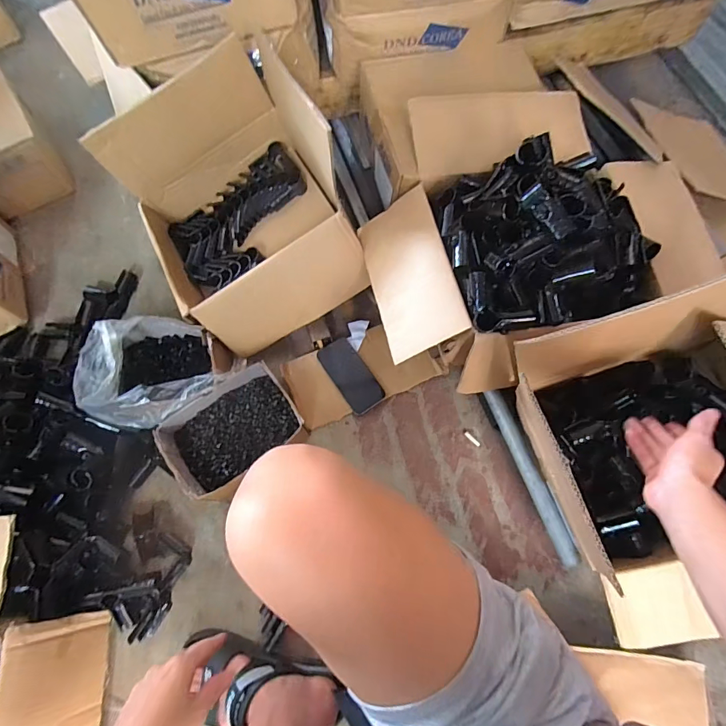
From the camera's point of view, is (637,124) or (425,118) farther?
(637,124)

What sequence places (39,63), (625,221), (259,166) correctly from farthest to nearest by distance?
1. (39,63)
2. (259,166)
3. (625,221)

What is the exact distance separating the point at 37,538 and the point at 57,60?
1219 mm

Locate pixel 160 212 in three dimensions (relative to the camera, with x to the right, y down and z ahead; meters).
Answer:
(-0.392, -0.290, 0.790)

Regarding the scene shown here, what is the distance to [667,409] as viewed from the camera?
0.624 meters

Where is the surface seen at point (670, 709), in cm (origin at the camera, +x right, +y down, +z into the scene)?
(43.8, 49.2, 58.0)

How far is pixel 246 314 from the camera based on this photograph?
730mm

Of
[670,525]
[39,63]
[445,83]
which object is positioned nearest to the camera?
[670,525]

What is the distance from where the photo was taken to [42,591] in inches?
23.05

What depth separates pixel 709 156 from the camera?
3.225 feet

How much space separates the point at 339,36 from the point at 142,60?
33.7 cm

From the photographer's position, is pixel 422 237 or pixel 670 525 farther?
pixel 422 237

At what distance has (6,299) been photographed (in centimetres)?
74.8

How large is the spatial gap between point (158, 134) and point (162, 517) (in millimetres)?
658

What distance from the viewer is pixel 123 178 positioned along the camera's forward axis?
716mm

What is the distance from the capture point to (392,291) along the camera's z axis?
65.9cm

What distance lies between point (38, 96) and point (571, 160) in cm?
124.3

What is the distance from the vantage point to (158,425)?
2.174 feet

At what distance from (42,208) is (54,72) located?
447 mm

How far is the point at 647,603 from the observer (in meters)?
0.570

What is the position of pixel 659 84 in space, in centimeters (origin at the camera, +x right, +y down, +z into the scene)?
(78.3, -73.4, 107.6)

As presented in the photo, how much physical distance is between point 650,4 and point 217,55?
2.949 ft
